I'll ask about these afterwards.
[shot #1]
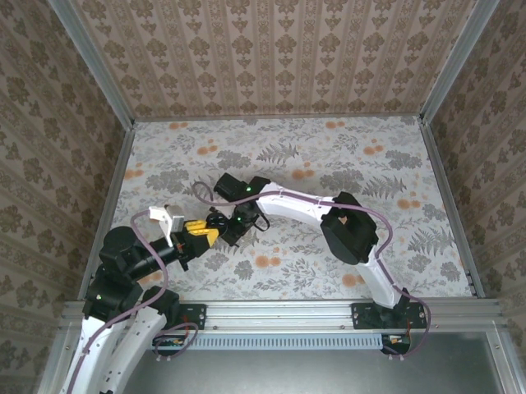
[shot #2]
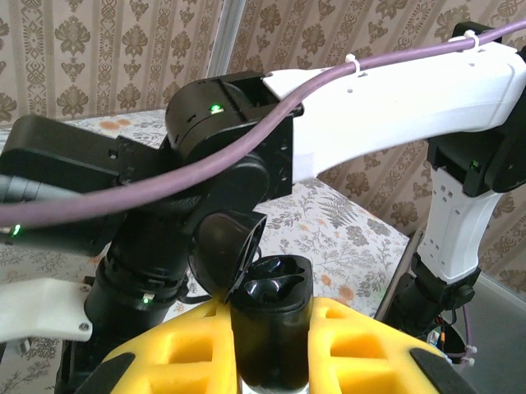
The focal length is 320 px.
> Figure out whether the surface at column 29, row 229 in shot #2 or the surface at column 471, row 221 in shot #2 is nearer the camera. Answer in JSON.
{"value": "surface at column 29, row 229 in shot #2"}
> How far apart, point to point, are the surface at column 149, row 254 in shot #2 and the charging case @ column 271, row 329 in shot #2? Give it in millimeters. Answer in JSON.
{"value_mm": 150}
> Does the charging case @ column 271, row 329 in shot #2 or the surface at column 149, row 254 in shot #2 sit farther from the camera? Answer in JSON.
{"value": "surface at column 149, row 254 in shot #2"}
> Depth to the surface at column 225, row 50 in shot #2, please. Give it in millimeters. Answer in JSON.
{"value_mm": 944}
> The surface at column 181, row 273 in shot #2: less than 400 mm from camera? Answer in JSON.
{"value": true}
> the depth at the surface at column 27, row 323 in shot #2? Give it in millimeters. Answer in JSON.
{"value_mm": 193}
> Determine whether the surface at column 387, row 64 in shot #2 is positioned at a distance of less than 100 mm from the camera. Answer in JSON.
{"value": false}
